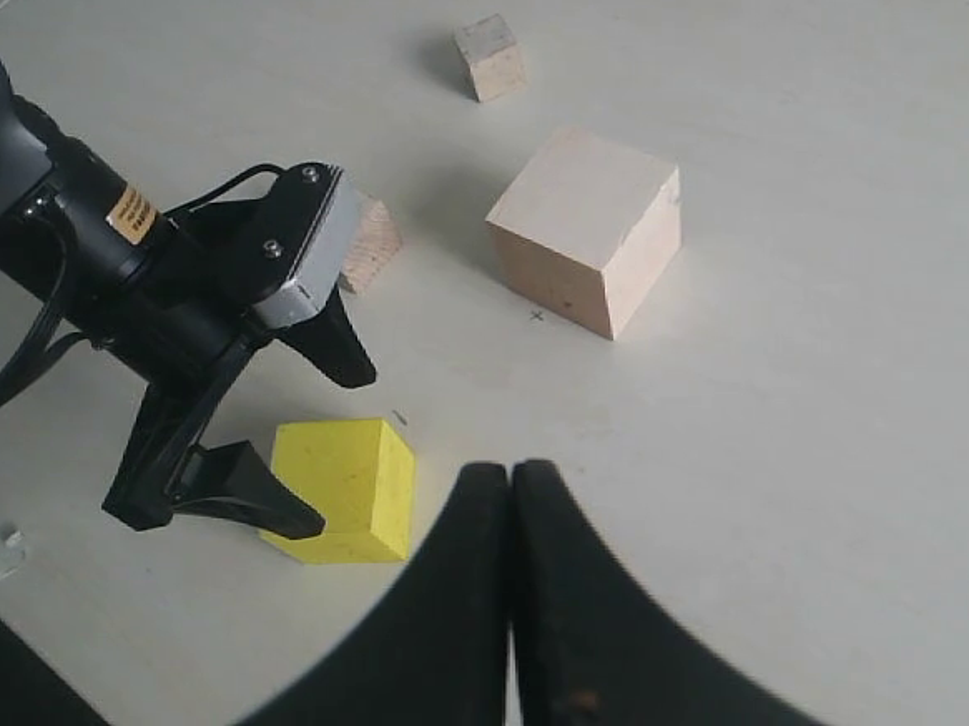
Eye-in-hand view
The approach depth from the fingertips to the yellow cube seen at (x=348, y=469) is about 0.26 metres.
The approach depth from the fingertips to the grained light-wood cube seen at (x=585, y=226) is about 0.33 metres.
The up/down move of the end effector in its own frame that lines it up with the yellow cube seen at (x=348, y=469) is 0.16 metres down.
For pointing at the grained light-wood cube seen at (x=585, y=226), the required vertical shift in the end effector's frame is down.
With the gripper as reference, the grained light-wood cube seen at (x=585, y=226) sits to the right.
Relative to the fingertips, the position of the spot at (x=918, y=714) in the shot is lower.
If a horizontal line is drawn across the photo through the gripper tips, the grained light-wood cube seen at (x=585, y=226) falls above it.
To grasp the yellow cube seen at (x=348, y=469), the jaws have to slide left.
